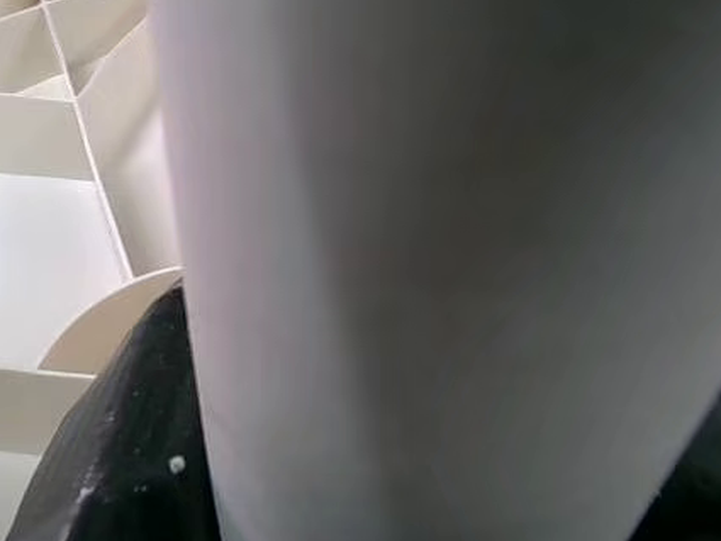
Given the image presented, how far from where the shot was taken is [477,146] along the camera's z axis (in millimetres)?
46

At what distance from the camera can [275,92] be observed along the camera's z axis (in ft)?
0.159

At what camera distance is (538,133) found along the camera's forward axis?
0.045 m

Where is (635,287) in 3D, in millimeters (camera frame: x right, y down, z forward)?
(21, 1, 53)

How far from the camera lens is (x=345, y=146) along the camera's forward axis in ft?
0.159

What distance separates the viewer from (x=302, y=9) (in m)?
0.045

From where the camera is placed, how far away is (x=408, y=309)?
0.177 ft

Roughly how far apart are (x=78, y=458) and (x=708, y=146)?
0.182ft

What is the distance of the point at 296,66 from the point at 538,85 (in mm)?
16

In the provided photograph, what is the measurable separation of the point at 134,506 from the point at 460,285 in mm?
32

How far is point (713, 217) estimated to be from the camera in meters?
0.051

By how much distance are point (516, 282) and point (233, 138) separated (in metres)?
0.024

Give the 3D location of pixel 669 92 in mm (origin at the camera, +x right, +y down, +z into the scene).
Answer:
(20, -11, 44)

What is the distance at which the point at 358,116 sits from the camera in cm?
4.7

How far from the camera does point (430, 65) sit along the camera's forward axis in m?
0.044

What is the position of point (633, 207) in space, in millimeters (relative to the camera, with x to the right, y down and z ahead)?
(19, -4, 49)

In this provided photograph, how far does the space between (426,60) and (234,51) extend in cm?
1.5
